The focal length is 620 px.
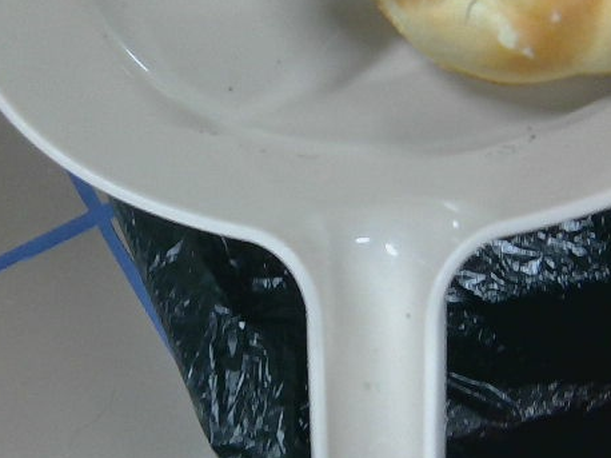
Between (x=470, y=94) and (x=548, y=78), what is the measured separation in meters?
0.022

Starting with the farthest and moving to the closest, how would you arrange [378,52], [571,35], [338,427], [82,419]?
[82,419] > [378,52] > [571,35] > [338,427]

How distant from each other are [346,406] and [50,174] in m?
0.311

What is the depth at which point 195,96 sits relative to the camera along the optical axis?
0.637 ft

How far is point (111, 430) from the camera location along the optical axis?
42.8 cm

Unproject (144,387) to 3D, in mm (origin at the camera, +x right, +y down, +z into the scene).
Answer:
(-108, 107, 417)

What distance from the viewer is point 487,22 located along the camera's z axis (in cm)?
17.0

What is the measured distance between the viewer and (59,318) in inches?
16.31

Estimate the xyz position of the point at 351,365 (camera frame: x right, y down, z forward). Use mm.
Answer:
(11, 31, 141)

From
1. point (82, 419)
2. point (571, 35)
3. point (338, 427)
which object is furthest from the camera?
point (82, 419)

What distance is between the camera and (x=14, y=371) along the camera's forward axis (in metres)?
0.429

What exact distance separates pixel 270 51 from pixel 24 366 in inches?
12.99

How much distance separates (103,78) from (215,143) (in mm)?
37

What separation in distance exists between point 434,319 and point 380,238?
24 millimetres

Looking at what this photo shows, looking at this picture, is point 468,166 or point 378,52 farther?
point 378,52

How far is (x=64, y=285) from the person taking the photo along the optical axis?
1.338 feet

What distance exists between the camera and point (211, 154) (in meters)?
0.180

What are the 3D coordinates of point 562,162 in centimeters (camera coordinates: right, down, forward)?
(6.5, -1.7, 15.7)

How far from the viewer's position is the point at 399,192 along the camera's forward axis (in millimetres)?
164

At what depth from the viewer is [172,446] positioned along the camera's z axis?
42.4 cm

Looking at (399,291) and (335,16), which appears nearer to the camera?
(399,291)

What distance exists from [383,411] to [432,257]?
1.47 inches
